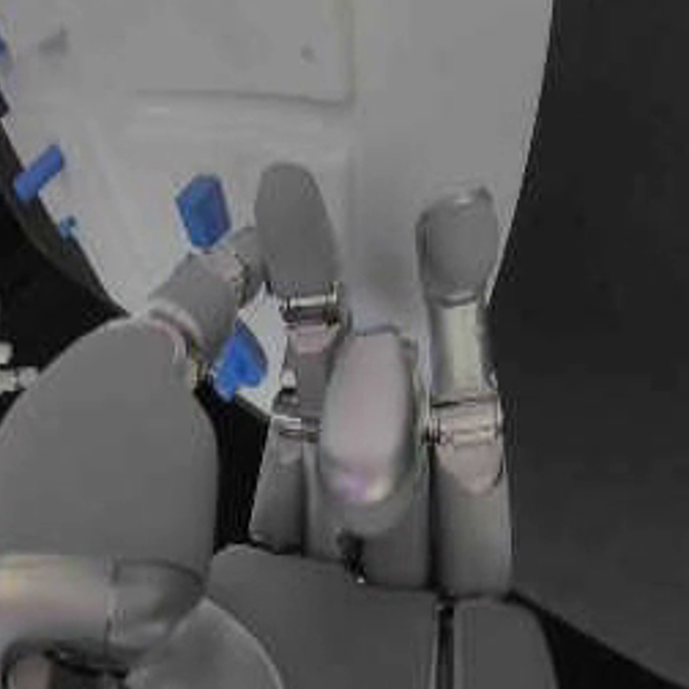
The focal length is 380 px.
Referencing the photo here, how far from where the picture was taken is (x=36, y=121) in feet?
0.582

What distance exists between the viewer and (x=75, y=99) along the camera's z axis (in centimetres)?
15.5

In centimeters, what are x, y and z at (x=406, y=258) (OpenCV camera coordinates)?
(2.5, -2.7, 14.8)

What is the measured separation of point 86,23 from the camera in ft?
0.385

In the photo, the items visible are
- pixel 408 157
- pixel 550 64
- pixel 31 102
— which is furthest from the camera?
pixel 31 102

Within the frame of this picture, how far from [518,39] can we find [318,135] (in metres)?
0.070

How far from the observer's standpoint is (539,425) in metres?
0.170

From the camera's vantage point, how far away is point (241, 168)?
0.139 m

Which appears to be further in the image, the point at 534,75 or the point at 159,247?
the point at 159,247

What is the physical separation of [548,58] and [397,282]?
8.9cm

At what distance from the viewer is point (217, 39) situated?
0.106 metres

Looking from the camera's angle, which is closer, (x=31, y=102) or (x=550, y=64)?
(x=550, y=64)

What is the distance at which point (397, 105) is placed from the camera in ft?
0.362

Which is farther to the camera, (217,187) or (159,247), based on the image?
(159,247)

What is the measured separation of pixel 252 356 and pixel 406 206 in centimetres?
13.0

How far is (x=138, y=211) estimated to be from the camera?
0.636 ft

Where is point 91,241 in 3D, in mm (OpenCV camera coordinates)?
(-193, -66, 241)

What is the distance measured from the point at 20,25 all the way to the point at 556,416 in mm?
290

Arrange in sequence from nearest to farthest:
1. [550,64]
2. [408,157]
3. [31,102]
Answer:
[550,64] → [408,157] → [31,102]

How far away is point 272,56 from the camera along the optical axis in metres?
0.105

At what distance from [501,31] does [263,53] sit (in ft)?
0.235

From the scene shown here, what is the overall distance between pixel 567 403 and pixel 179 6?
197 mm

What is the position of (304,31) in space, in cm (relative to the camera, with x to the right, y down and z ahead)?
(-0.8, -7.4, 9.6)
